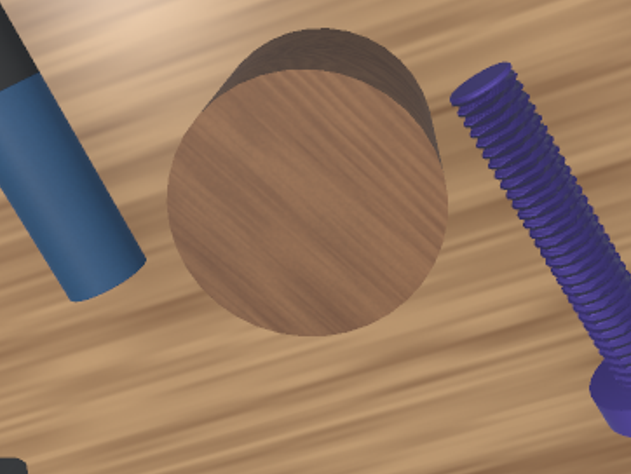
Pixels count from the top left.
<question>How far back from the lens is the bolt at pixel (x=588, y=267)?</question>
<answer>20.5cm</answer>
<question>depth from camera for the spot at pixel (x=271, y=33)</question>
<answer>21.4cm</answer>
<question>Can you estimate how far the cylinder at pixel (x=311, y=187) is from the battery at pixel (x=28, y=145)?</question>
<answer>7.3cm</answer>
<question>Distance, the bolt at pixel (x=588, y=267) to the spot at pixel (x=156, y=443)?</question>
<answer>12.9cm</answer>
